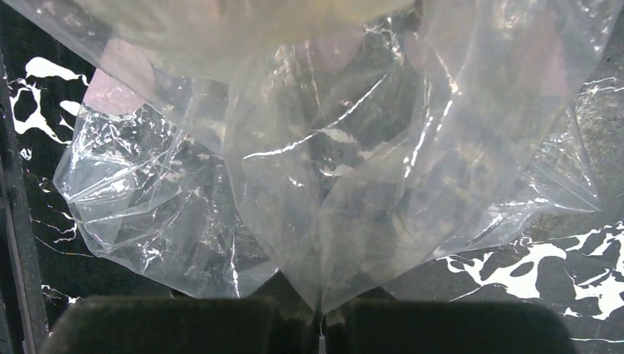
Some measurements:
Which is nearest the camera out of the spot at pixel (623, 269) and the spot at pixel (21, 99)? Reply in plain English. the spot at pixel (623, 269)
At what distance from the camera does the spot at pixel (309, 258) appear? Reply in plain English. About 108 mm.
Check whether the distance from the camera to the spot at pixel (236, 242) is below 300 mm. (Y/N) Y.
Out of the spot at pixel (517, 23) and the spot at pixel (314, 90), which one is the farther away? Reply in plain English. Looks like the spot at pixel (314, 90).
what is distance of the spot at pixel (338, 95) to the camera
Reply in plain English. It's 129 mm away.
